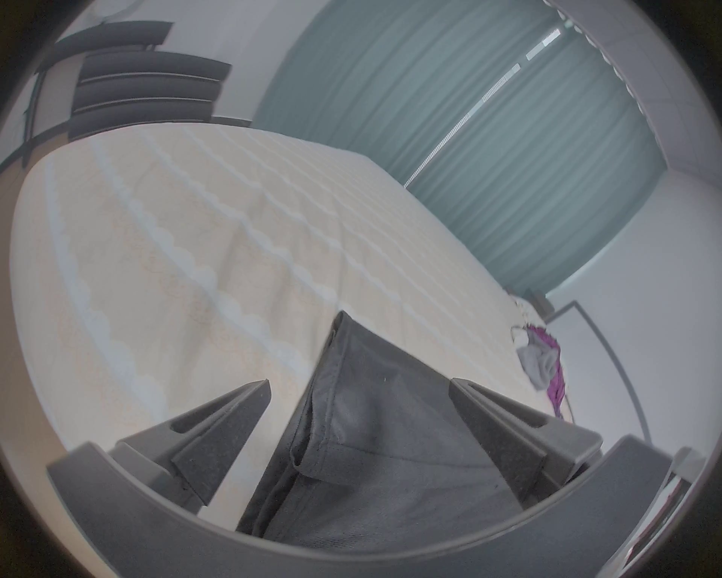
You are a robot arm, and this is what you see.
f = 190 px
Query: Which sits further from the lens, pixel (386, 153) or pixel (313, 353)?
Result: Pixel (386, 153).
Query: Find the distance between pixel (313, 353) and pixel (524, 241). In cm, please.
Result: 190.1 centimetres.
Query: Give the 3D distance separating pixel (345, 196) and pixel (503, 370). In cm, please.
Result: 51.9 centimetres.
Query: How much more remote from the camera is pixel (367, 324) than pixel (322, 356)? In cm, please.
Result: 5.3 centimetres.
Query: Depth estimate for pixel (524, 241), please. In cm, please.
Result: 132.6 centimetres.
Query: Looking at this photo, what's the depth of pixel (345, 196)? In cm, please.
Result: 38.8 centimetres.
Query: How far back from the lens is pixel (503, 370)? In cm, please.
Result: 35.9 centimetres.
